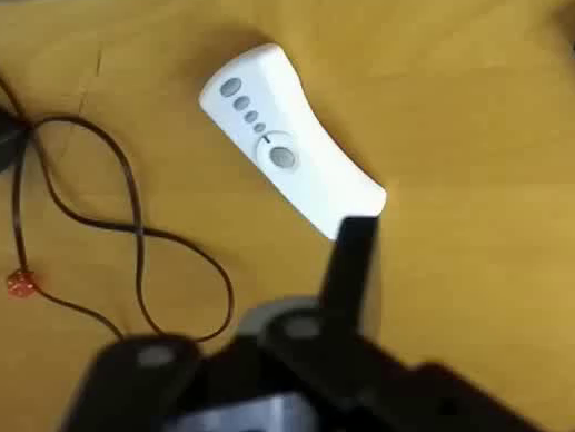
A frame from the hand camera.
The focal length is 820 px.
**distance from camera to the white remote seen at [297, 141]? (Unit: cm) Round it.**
It's 50 centimetres away.

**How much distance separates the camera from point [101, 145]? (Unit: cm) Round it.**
Roughly 60 centimetres from the viewpoint.

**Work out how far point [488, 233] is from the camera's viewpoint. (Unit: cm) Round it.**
Point [488, 233] sits about 51 centimetres away.

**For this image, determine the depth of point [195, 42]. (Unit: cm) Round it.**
That's 53 centimetres.

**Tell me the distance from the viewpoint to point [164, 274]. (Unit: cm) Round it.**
The depth is 64 centimetres.

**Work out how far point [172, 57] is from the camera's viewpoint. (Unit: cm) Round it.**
It's roughly 54 centimetres from the lens.

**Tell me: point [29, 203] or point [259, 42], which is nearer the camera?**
point [259, 42]

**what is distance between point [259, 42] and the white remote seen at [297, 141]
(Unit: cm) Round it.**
7 centimetres or so.

